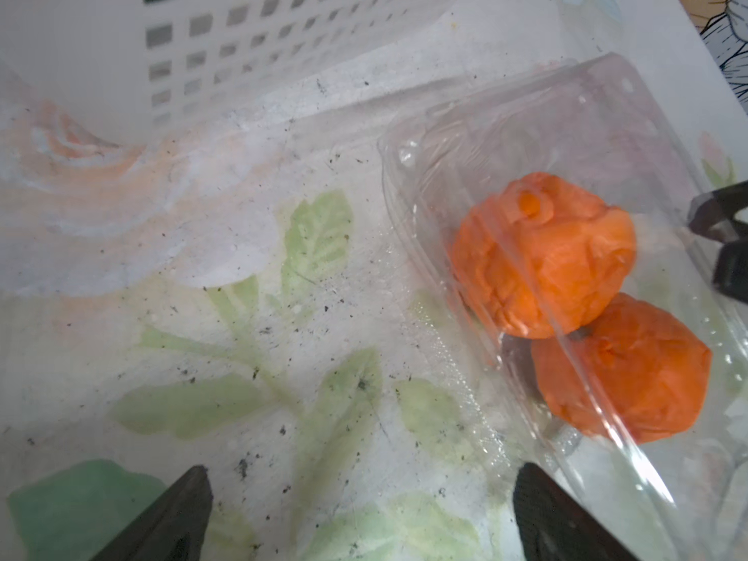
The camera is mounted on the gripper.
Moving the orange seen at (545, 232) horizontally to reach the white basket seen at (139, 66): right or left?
left
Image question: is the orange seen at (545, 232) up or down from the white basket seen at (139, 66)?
down
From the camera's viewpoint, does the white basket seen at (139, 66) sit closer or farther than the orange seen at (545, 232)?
closer
